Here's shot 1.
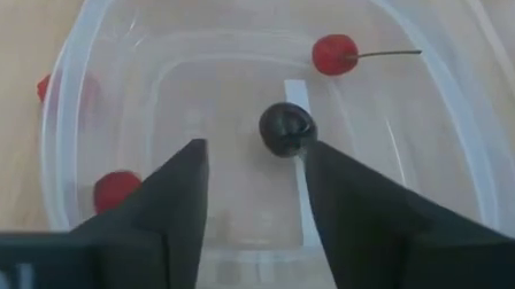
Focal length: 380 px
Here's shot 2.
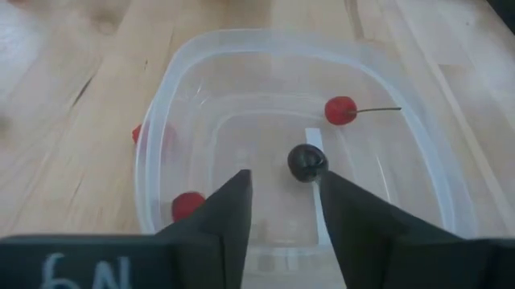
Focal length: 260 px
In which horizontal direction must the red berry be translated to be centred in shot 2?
Left
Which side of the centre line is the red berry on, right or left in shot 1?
Right
